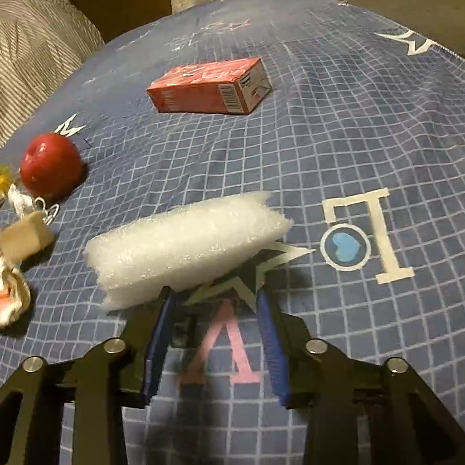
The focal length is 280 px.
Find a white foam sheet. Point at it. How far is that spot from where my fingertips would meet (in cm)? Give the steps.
Where the fingertips would meet: pixel (216, 300), depth ~ 12.9 cm
White foam sheet: pixel (184, 246), depth ~ 10.4 cm
Ahead = object depth - fingertip depth = 10.4 - 12.9 = -2.5 cm
Right of the fingertips ~ -1.2 cm
Down from the fingertips ~ -2.8 cm
Total distance = sqrt(ahead**2 + right**2 + down**2) = sqrt((-2.5)**2 + (-1.2)**2 + (-2.8)**2) = 3.9 cm
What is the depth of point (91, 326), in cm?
14.3
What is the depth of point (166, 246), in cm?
10.5
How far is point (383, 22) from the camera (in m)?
0.283
